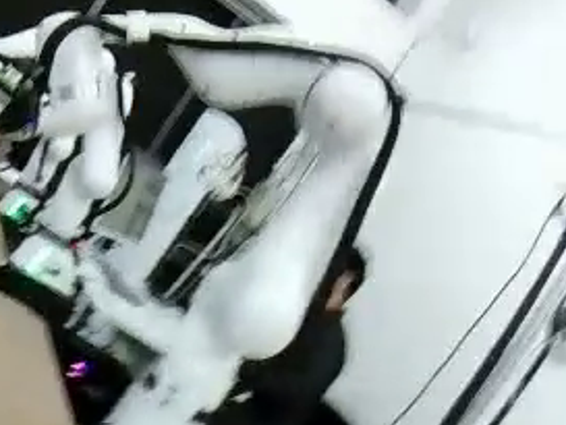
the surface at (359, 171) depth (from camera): 1.06 meters
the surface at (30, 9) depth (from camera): 4.49 meters
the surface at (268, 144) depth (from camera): 5.65 meters
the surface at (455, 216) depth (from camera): 3.88 meters
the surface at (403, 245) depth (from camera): 4.11 meters
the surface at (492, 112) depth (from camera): 4.09 meters
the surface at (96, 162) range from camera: 2.09 meters
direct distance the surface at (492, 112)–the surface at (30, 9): 2.86 meters
